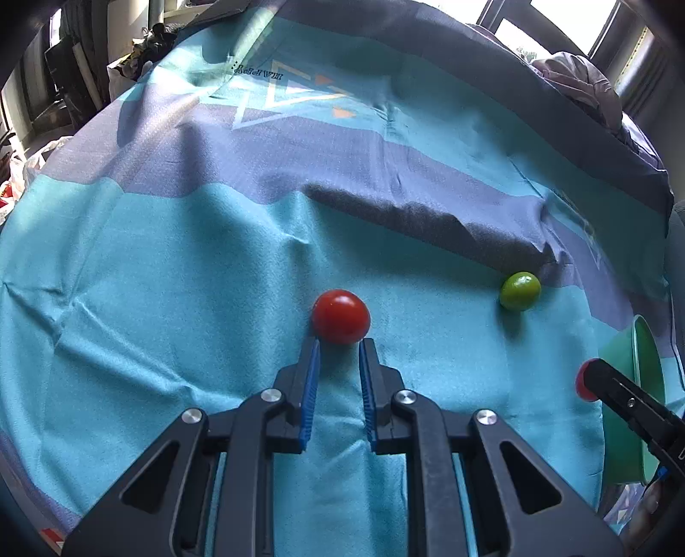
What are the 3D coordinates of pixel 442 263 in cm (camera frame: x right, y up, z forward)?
(7.6, 1.3, 19.0)

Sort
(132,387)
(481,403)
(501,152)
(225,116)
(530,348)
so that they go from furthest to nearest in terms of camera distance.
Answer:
(501,152), (225,116), (530,348), (481,403), (132,387)

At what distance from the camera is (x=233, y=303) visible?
0.401 ft

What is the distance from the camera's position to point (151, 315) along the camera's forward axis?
12.3 cm

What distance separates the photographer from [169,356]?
0.374 feet

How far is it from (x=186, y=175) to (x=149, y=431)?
18.6 centimetres

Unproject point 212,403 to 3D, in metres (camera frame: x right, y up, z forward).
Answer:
(-0.058, -0.055, 0.098)

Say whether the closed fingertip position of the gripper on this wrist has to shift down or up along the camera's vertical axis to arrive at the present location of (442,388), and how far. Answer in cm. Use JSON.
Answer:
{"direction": "down", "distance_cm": 3.3}

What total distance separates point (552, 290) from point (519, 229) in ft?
0.23

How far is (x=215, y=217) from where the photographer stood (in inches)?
5.64

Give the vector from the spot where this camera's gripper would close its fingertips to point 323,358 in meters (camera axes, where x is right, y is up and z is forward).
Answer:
(-0.011, -0.009, 0.011)

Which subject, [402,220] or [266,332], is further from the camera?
[402,220]

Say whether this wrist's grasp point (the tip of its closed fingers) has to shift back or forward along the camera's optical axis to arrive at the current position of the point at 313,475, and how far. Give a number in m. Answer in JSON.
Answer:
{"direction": "back", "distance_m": 0.024}

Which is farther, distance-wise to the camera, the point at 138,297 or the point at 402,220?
the point at 402,220

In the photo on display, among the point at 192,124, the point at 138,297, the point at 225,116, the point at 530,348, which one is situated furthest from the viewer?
the point at 225,116

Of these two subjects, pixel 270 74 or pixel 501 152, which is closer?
pixel 270 74

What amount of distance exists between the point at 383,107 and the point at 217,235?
312 mm

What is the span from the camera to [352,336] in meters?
0.14

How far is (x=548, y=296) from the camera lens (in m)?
0.20

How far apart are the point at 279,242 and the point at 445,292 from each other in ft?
0.41

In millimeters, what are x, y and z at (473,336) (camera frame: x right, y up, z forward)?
(97, -41, 175)

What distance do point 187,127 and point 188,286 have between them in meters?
0.19

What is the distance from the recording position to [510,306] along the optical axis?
0.601 ft

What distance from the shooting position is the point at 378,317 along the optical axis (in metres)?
0.16

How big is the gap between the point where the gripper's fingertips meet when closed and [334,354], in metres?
0.02

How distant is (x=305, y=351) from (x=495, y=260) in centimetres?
17.8

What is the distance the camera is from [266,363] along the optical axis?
10.6 cm
